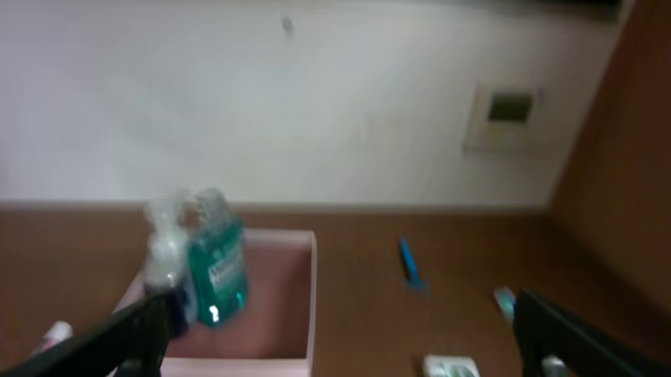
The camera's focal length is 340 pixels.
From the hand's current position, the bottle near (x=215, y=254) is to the left.
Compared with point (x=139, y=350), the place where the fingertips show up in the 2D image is higher.
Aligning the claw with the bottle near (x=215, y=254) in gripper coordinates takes 13.2 centimeters left and 15.5 centimeters down.
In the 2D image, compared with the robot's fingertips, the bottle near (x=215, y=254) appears higher.
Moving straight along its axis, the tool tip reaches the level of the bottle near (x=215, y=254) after 24.1 centimeters.
